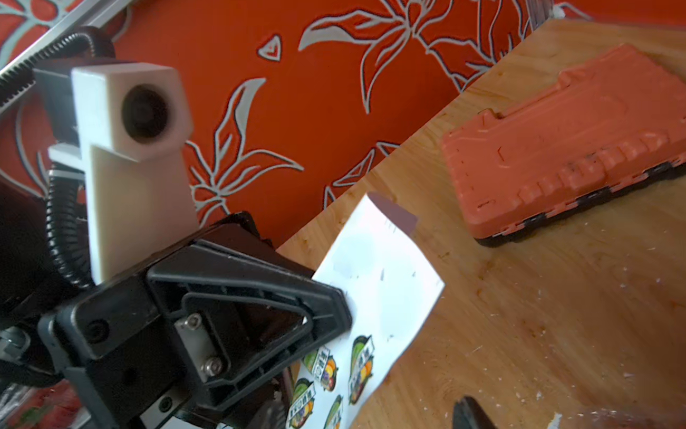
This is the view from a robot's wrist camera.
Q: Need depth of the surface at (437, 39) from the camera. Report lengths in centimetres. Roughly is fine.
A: Roughly 68 cm from the viewpoint.
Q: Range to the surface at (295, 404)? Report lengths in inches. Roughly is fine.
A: It's about 6 in away.
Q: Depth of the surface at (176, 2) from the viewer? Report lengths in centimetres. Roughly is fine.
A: That's 53 cm.
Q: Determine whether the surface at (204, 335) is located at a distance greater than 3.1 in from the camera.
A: Yes
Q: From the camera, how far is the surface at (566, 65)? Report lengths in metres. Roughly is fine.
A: Depth: 0.56 m.
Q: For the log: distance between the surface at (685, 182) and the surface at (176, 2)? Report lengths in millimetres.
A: They're about 676 mm apart.
